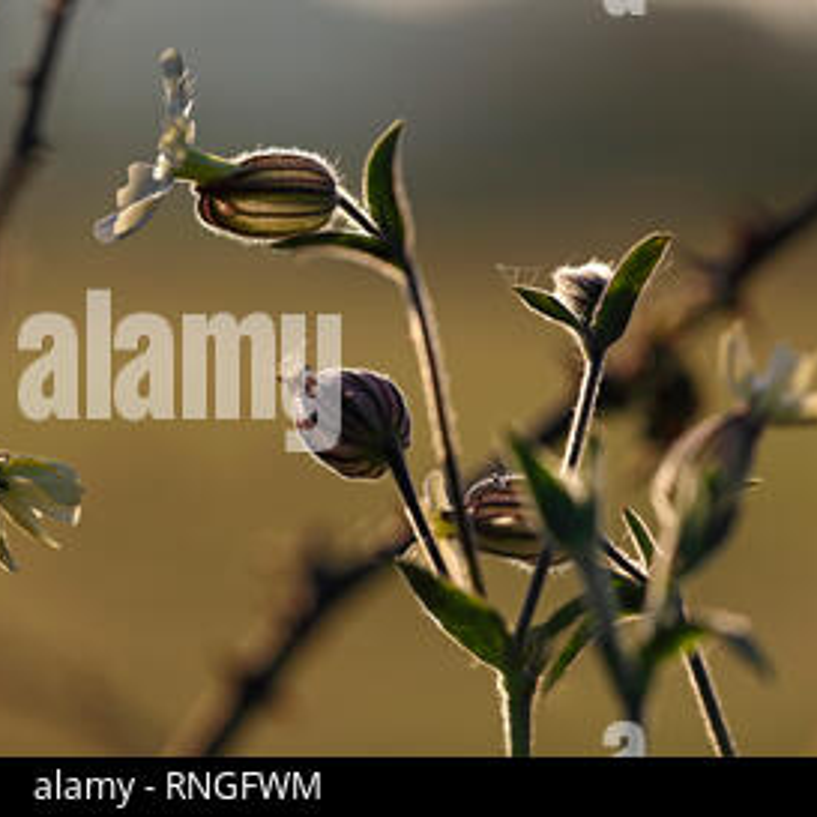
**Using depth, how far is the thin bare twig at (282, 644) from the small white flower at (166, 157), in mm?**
My estimate is 136 millimeters.

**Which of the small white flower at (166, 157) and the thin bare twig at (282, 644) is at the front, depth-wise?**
The nearer one is the small white flower.

